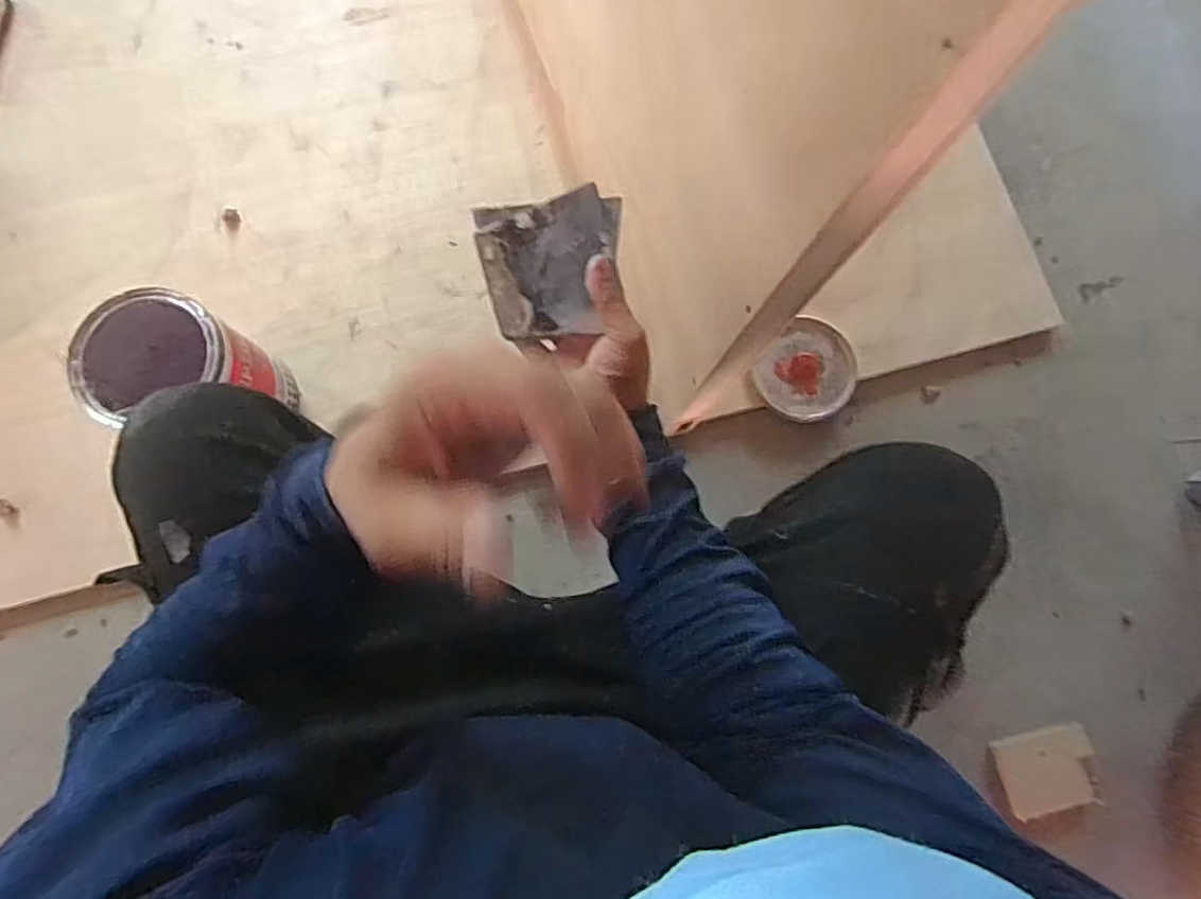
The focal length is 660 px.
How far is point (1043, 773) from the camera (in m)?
0.84
